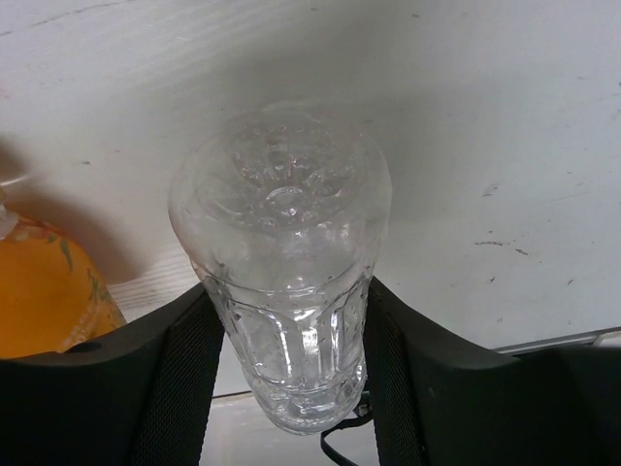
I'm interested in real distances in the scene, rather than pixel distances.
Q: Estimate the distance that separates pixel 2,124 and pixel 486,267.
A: roughly 22 cm
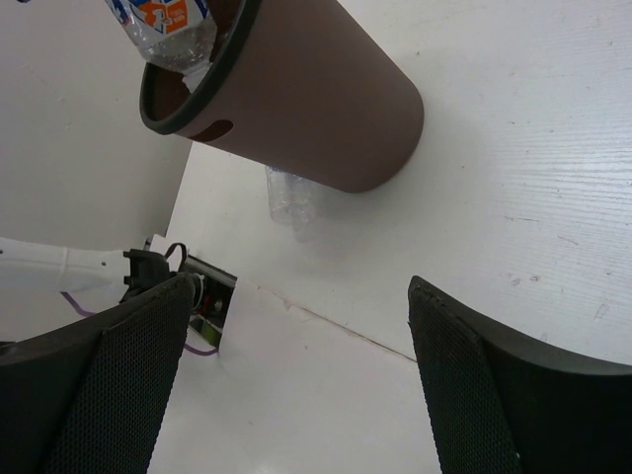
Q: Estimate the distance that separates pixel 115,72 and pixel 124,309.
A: roughly 89 cm
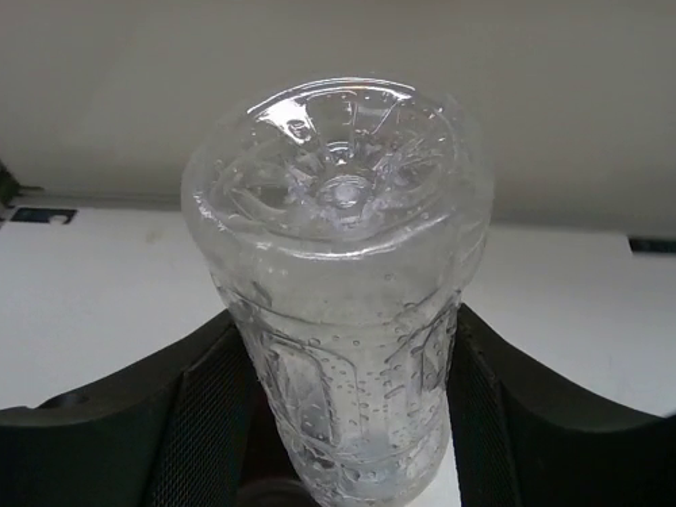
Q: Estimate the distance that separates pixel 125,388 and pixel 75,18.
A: roughly 74 cm
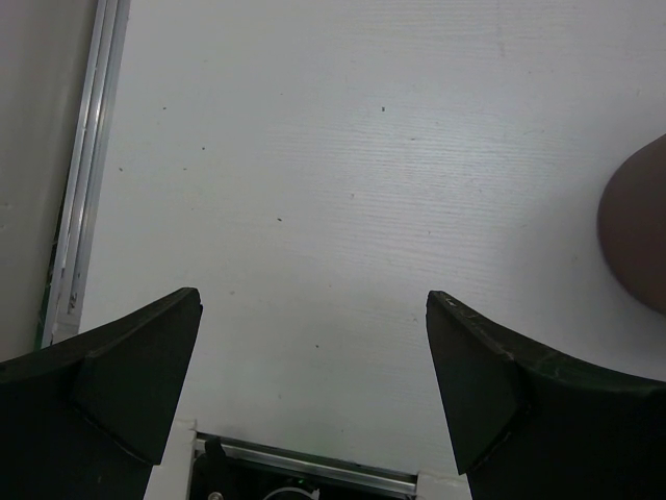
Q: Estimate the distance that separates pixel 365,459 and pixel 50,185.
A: roughly 44 cm
